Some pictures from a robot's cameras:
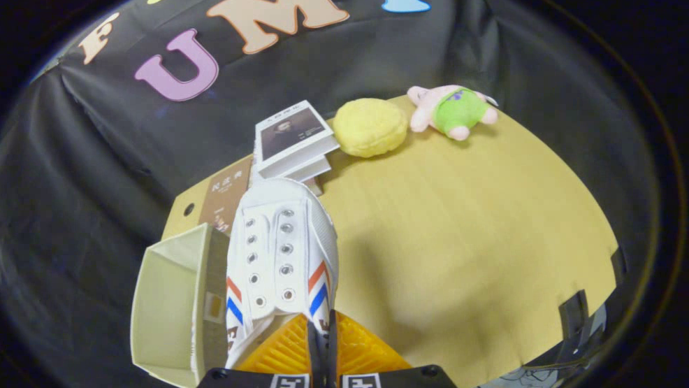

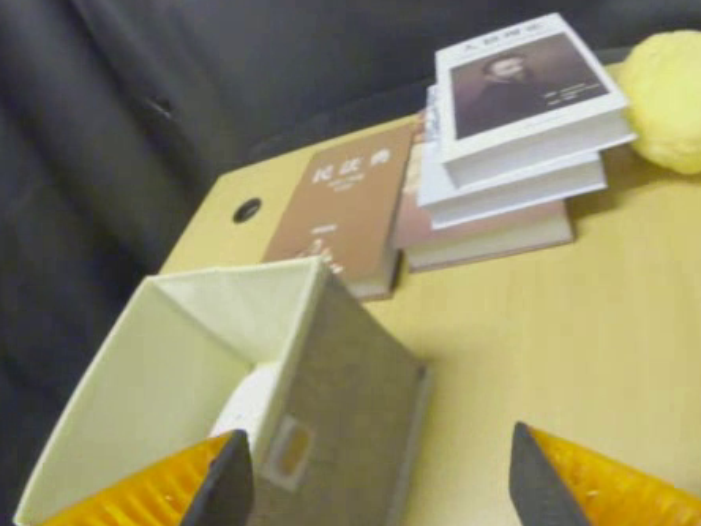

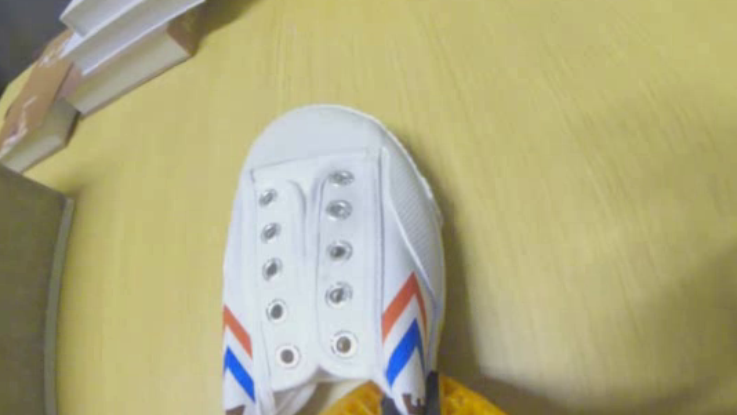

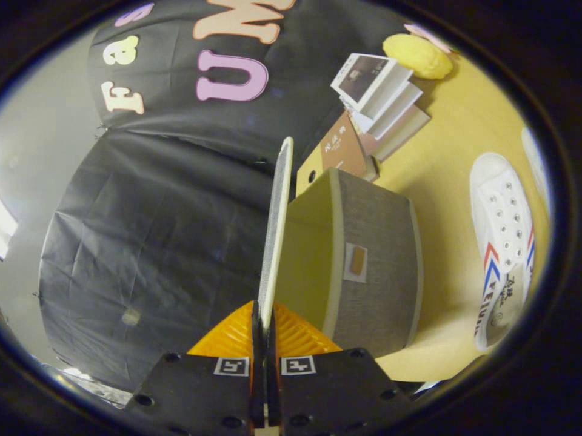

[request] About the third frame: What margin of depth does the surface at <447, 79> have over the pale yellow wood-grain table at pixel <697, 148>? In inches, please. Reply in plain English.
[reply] Around 3.0 inches, I think.
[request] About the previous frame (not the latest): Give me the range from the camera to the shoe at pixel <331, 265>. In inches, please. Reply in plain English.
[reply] Roughly 6.3 inches.
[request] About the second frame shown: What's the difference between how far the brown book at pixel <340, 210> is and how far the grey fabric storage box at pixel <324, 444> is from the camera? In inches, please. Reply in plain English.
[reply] By about 11.8 inches.
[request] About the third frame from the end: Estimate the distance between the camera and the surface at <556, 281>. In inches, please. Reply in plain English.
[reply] Looks like 16.2 inches.
